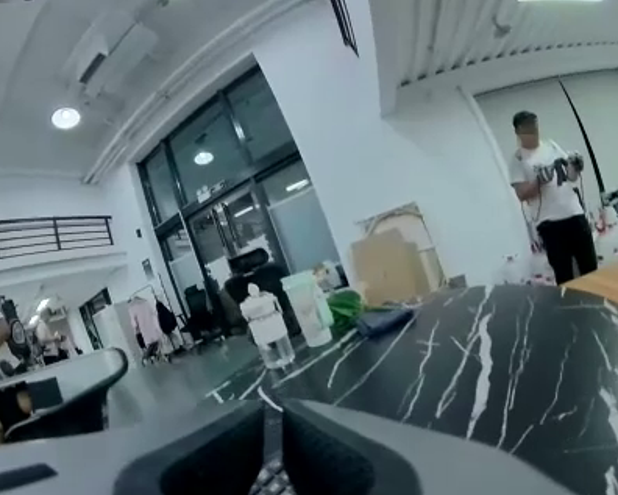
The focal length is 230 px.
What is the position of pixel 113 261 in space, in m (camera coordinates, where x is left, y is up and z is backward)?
(4.124, -0.170, -3.961)

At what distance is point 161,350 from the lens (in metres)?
3.577

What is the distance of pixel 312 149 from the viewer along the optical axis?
10.674 ft

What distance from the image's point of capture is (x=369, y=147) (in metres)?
3.046

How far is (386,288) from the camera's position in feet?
9.170

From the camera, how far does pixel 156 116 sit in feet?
12.305

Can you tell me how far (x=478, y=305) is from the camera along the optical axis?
480mm

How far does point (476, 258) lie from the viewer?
2.715m

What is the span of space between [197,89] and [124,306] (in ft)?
14.757

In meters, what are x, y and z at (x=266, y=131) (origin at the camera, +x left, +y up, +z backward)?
(0.654, 1.926, -3.740)

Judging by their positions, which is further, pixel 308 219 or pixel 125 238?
pixel 125 238

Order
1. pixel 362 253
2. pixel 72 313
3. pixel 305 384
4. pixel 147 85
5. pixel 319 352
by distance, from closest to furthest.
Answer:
pixel 305 384 → pixel 319 352 → pixel 362 253 → pixel 147 85 → pixel 72 313

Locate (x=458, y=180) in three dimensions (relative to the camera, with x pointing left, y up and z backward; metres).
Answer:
(-1.852, 0.861, -2.778)

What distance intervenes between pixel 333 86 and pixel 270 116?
3.722ft

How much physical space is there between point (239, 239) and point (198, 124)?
247.5 centimetres

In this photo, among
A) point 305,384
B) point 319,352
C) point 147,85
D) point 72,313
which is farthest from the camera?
point 72,313

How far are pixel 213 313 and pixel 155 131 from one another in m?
3.689

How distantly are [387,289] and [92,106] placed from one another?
581.0cm

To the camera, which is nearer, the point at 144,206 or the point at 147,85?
the point at 147,85

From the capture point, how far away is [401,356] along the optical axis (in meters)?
0.386

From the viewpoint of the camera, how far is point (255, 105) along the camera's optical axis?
3773 millimetres

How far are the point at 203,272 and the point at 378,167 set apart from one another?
129.97 inches

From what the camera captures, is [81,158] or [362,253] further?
[81,158]
